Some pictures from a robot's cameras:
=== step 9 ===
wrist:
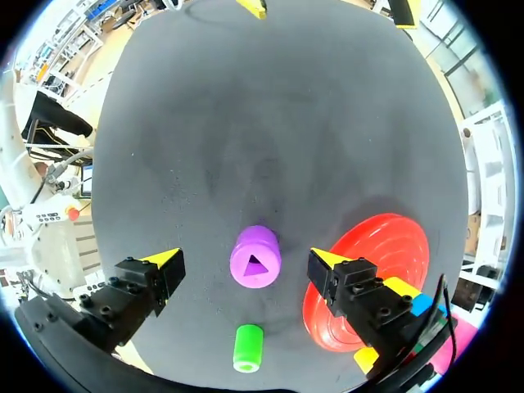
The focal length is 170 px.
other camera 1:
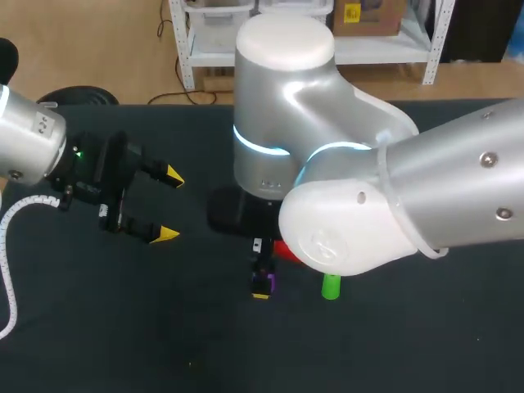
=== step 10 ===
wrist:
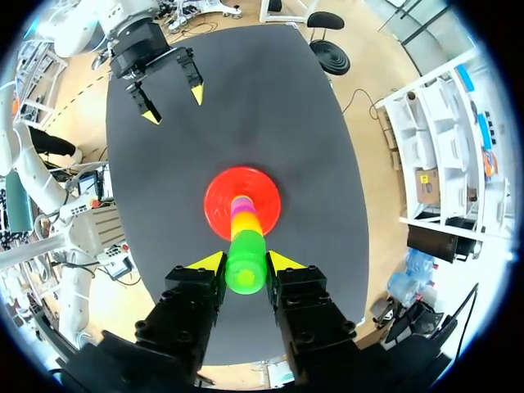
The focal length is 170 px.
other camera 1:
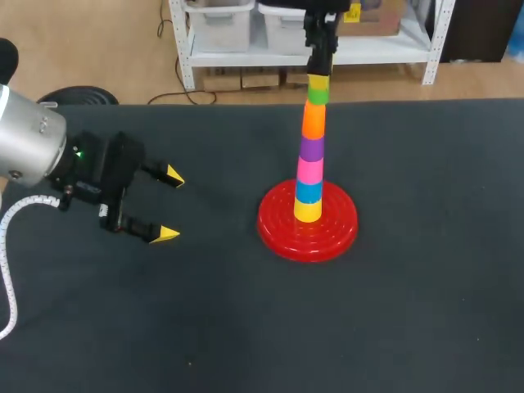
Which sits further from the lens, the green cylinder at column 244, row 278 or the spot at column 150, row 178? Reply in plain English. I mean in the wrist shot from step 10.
The spot at column 150, row 178 is more distant.
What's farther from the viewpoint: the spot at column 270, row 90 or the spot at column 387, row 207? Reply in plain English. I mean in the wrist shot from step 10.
The spot at column 387, row 207 is farther.
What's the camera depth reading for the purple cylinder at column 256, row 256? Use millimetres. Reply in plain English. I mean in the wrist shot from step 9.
Maybe 90 millimeters.
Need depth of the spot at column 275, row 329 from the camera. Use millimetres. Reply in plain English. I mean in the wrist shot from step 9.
It's 134 millimeters away.
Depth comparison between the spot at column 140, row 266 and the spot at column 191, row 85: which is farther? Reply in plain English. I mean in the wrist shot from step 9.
That would be the spot at column 191, row 85.
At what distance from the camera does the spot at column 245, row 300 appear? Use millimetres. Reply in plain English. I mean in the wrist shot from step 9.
It's 139 millimeters away.
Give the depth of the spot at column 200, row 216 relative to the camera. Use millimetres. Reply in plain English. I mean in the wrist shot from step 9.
About 147 millimeters.
